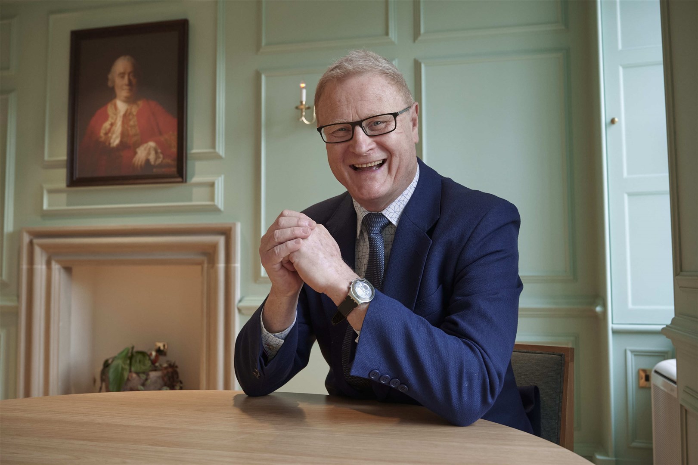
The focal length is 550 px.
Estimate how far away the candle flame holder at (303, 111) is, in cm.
334.4
